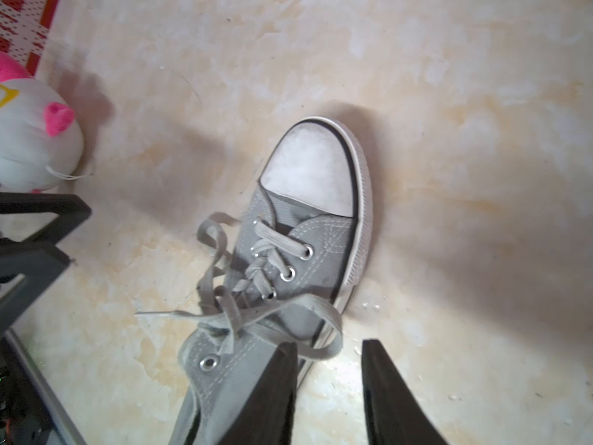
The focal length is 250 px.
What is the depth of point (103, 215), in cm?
30.3
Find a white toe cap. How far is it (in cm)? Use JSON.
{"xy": [307, 170], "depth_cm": 15.6}
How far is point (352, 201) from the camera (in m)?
0.153
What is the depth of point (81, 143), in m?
0.323
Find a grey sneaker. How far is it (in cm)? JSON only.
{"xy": [300, 254], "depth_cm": 15.3}
